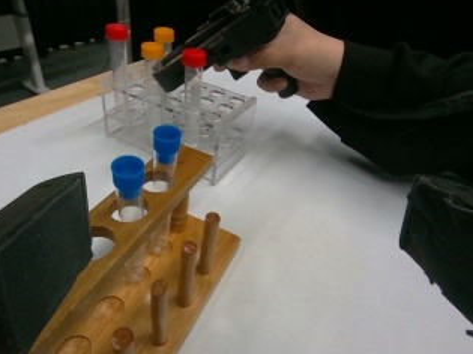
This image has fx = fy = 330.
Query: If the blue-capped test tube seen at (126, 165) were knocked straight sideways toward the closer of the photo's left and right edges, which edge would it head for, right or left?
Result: Left.
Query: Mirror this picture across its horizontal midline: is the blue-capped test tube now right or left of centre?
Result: Left.
